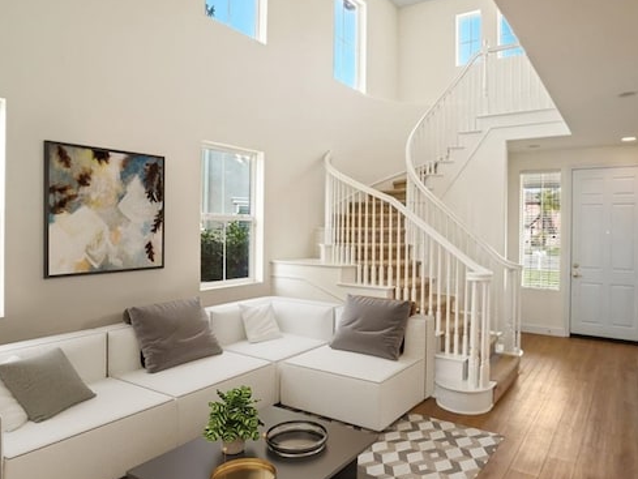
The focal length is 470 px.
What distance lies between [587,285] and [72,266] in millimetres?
5833

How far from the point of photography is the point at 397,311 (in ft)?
12.1

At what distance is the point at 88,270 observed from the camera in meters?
3.45

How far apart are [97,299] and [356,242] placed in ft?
8.13

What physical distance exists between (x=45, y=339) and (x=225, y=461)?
1536 millimetres

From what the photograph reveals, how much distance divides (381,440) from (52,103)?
3087mm

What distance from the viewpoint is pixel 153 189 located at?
383cm

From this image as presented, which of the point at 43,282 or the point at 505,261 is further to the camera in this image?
the point at 505,261

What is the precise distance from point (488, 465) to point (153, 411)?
199 centimetres

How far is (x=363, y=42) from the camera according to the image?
6.65m

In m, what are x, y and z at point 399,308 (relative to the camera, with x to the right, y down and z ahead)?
(0.64, 0.54, 3.70)

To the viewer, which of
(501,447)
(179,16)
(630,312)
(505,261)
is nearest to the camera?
(501,447)

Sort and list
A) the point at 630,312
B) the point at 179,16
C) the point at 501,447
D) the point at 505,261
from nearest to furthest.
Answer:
1. the point at 501,447
2. the point at 179,16
3. the point at 505,261
4. the point at 630,312

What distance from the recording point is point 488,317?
12.1ft

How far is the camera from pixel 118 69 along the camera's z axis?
357 centimetres

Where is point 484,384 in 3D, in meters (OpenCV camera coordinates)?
(1.30, 1.13, 3.63)

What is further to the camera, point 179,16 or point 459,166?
point 459,166

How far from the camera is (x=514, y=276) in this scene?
5010 millimetres

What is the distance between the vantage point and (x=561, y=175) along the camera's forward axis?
6114 millimetres

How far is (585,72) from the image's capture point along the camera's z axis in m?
3.15

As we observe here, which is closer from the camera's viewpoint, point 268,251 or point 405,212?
point 405,212

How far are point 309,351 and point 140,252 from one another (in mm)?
1527

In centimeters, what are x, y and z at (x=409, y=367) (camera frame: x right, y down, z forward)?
(68, 96, 353)
